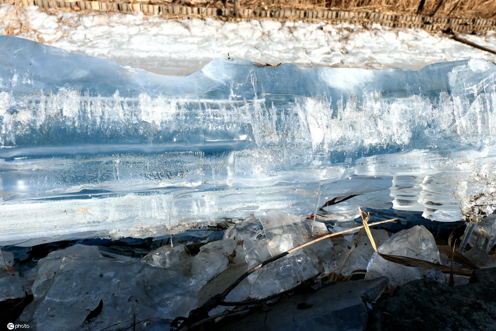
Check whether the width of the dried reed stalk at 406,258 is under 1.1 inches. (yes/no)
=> yes
